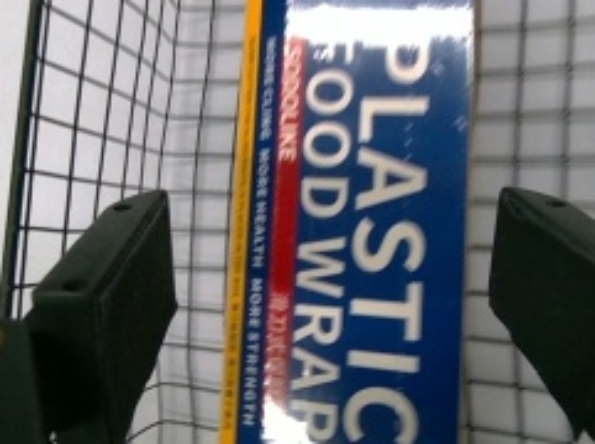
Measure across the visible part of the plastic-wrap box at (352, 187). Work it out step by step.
Real span ≈ 4.9 cm
Endpoints: (236, 183), (466, 191)
Span in the image = √((466 - 236)² + (191 - 183)²) = 230 px
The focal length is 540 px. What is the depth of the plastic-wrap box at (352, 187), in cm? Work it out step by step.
Distance = focal length × real span / span in the image = 540 × 4.9 / 230 = 11.5 cm
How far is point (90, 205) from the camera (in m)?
0.20
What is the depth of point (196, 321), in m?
0.18
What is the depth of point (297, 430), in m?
0.11
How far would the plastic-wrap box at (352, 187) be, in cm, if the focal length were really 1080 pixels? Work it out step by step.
Distance = focal length × real span / span in the image = 1080 × 4.9 / 230 = 23.0 cm
